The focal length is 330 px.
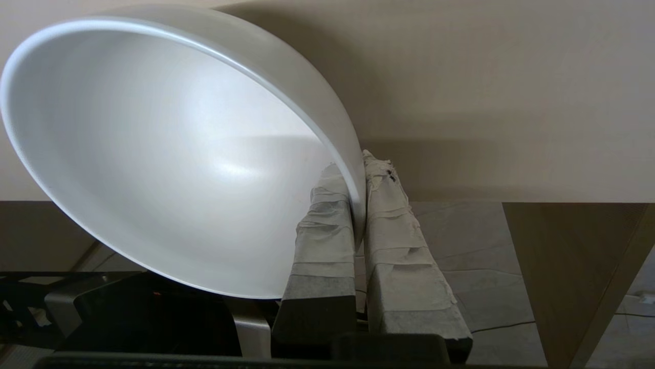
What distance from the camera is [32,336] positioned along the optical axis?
0.613 meters

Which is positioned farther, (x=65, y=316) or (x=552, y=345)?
(x=65, y=316)

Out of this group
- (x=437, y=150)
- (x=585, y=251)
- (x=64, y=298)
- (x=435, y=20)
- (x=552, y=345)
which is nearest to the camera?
(x=435, y=20)

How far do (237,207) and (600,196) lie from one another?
19.8 cm

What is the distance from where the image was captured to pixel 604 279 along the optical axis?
0.918ft

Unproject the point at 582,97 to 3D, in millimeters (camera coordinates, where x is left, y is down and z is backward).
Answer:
(-109, -38, -141)

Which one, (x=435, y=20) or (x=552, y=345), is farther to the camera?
(x=552, y=345)

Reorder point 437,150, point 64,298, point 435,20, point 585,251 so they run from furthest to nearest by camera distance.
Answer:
point 64,298, point 585,251, point 437,150, point 435,20

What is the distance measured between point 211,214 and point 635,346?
8.607 ft

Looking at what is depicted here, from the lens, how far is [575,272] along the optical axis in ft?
1.113

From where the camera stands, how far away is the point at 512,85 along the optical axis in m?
0.142

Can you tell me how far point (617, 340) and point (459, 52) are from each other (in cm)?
253.5

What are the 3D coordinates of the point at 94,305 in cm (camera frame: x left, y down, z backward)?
(36.6, 18.6, -50.5)

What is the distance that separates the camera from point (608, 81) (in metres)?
0.135

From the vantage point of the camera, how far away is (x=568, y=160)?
161 millimetres

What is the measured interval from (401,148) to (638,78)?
0.327 feet

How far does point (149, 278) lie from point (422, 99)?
53.2 cm

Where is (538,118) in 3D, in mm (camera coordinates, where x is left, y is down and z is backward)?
(-96, -31, -151)

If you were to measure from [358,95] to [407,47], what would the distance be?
3.1 centimetres

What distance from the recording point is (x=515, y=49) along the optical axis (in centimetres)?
13.2

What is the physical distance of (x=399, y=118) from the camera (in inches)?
6.40

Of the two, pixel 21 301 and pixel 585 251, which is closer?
pixel 585 251

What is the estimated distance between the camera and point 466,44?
0.440 ft
